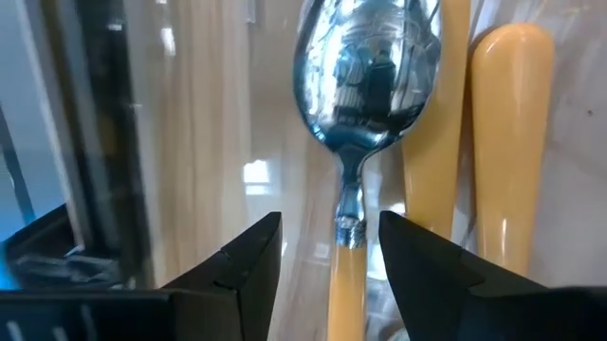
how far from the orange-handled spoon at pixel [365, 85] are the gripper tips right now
About 5.2 centimetres.

